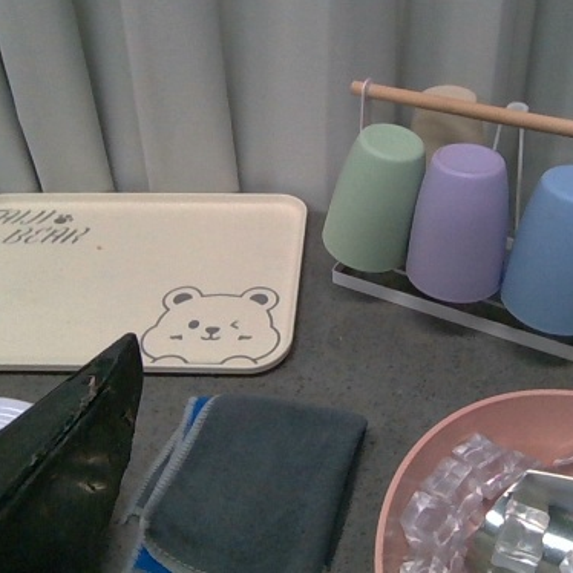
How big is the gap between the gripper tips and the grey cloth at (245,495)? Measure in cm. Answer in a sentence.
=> Right now, the grey cloth at (245,495) is 31 centimeters from the gripper tips.
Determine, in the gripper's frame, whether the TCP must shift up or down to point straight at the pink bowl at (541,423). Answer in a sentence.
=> In the end effector's frame, pointing straight at the pink bowl at (541,423) requires the gripper to move down.
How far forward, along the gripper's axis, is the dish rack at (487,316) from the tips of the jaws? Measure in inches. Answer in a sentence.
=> The axial distance from the jaws to the dish rack at (487,316) is 13 inches.
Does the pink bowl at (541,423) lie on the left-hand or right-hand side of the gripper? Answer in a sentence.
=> In the photo, the pink bowl at (541,423) is found to the right of the gripper.
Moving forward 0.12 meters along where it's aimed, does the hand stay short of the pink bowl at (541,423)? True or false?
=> True.
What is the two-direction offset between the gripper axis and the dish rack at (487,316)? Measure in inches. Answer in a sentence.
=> To line the gripper up with the dish rack at (487,316) in its own frame, it should move 5 inches to the right and 10 inches down.
